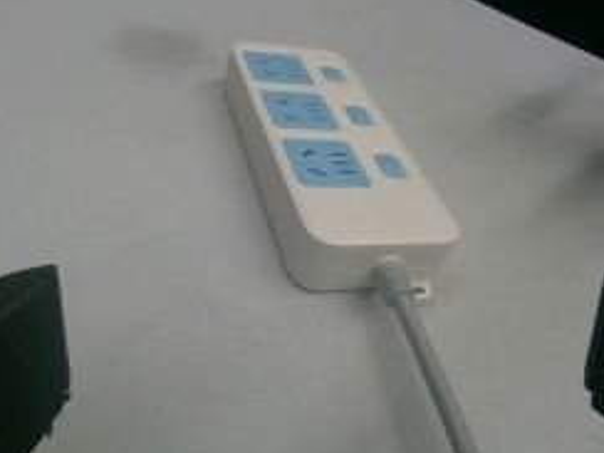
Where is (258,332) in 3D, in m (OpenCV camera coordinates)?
(-0.016, 0.040, 0.200)

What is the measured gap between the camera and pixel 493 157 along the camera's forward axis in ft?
1.129

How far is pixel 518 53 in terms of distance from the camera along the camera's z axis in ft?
1.622

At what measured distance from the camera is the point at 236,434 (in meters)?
0.167

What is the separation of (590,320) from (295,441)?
16.0cm

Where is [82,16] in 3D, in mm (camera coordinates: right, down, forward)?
(-144, -138, 351)

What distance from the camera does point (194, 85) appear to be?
0.320m

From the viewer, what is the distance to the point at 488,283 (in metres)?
0.253

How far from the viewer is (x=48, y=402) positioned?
80 millimetres

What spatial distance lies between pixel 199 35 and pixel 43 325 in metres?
0.326

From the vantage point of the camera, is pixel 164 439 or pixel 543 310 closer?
pixel 164 439

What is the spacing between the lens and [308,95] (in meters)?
0.283

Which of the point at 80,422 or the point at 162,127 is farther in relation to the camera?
the point at 162,127

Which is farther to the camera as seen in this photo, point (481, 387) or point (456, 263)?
point (456, 263)

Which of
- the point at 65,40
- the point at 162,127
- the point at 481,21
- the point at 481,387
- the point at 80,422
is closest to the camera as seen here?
the point at 80,422

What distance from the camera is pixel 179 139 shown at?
0.277m

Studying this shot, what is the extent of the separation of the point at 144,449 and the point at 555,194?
10.89 inches

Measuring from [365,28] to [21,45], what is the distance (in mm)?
262

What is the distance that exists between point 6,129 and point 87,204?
0.065 meters

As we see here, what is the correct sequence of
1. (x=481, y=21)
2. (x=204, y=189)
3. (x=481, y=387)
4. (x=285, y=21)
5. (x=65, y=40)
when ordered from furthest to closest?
(x=481, y=21)
(x=285, y=21)
(x=65, y=40)
(x=204, y=189)
(x=481, y=387)

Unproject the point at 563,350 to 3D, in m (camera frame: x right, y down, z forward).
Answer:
(0.112, 0.053, 0.233)

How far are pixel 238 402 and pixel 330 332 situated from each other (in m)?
0.048

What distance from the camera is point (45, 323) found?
7.9 centimetres
